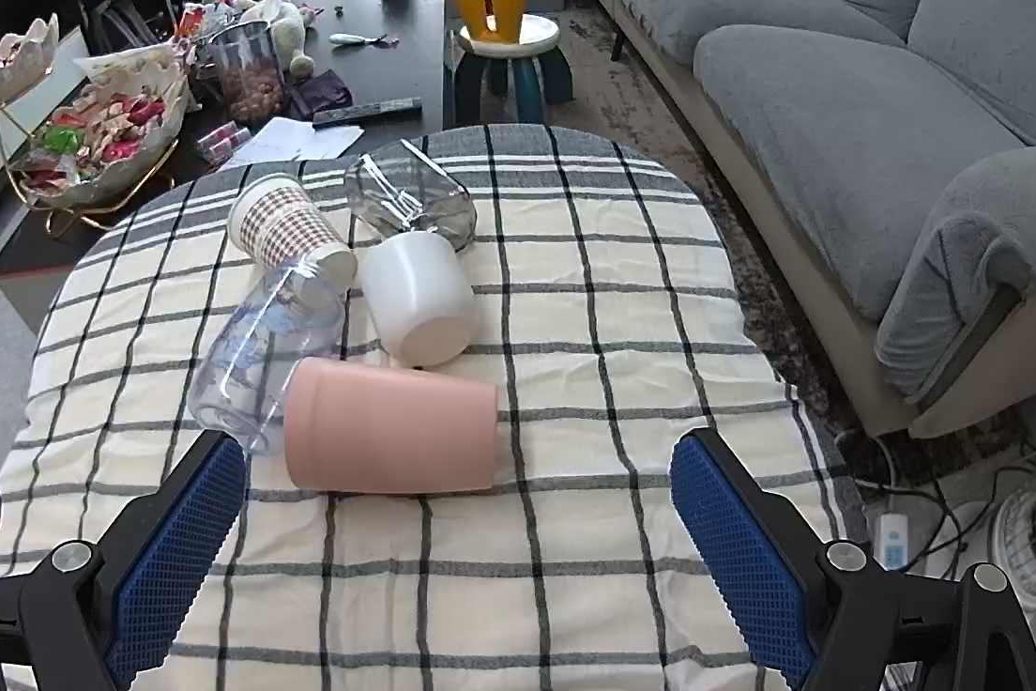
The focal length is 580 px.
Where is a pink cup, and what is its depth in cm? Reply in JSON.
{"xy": [357, 426], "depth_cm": 27.8}
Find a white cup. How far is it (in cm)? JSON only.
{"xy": [414, 286], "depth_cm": 35.2}
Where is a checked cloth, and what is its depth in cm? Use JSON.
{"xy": [524, 664], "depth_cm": 23.8}
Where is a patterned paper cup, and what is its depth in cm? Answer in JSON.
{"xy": [279, 227], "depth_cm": 40.4}
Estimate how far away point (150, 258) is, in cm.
48.7
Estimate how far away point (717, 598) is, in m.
0.247
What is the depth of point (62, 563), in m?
0.064
